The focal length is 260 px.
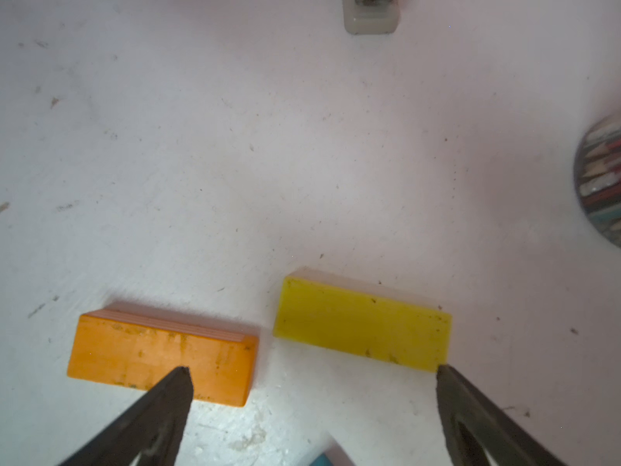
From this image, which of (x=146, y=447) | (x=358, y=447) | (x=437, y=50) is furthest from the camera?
(x=437, y=50)

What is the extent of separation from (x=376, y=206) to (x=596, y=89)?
164 millimetres

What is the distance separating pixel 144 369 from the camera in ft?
0.424

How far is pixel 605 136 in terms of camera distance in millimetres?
144

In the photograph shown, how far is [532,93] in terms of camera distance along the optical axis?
162 mm

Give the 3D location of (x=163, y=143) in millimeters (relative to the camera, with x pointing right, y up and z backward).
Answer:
(-84, 48, -154)

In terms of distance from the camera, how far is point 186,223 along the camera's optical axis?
150 millimetres

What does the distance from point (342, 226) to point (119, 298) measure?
5.03 inches

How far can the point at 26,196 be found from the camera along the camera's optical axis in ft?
0.490

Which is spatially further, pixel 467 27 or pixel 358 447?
pixel 467 27

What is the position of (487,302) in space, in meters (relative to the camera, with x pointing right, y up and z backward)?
(0.104, -0.038, -0.149)

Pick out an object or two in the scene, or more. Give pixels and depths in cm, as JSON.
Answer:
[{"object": "orange block", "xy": [161, 355], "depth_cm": 13.0}]

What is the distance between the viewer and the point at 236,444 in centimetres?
14.1

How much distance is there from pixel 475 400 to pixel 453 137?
0.136m

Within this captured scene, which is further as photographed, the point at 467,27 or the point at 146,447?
the point at 467,27

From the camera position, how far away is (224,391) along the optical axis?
129 mm

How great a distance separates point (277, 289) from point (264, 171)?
2.53 inches

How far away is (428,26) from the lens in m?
0.165
